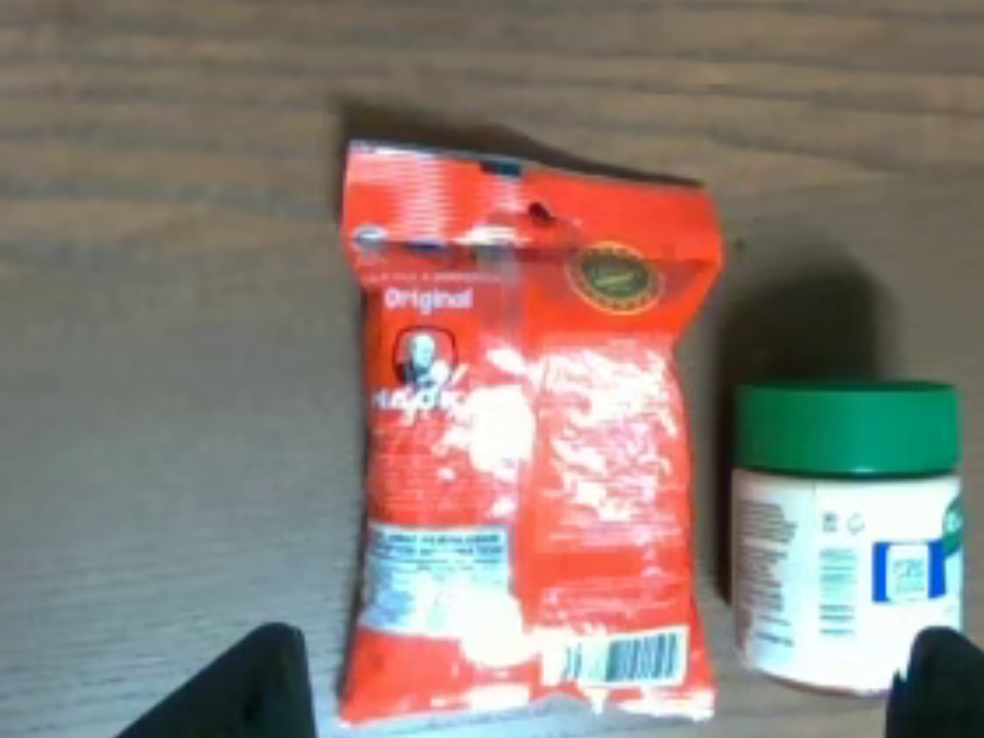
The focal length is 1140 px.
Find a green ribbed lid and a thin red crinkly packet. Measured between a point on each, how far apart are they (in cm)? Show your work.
Green ribbed lid: pixel (814, 428), depth ≈ 31.7 cm
Thin red crinkly packet: pixel (534, 267), depth ≈ 32.7 cm
Gap across the image ≈ 9.0 cm
Depth gap = 32.7 − 31.7 = 1.0 cm
Distance = √(gap across the image² + depth gap²) = √(9.0² + 1.0²) = 9.1 cm
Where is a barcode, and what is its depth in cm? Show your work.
Pixel: (642, 655)
Edges: (548, 655), (684, 655)
Size in pixels = 684 − 548 = 136 px
Real size ≈ 4.1 cm
Distance from the camera = focal length × real size ÷ size in pixels = 1140 × 4.1 ÷ 136 = 34.4 cm
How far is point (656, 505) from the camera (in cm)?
32.9
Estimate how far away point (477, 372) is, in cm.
31.6
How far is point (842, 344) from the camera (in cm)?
38.0
